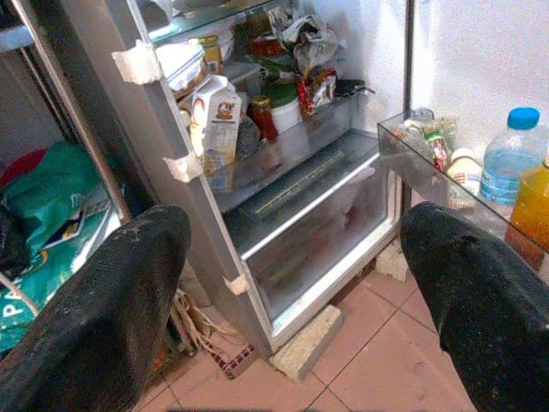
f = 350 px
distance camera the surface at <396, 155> About 72.0 centimeters.
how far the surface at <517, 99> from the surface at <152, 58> About 55.7 centimeters.
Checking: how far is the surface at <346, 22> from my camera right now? About 77.3 centimeters.
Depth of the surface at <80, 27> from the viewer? About 45.2 centimeters.
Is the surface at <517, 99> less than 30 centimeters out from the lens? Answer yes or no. No.
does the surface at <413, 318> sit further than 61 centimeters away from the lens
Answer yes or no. Yes.
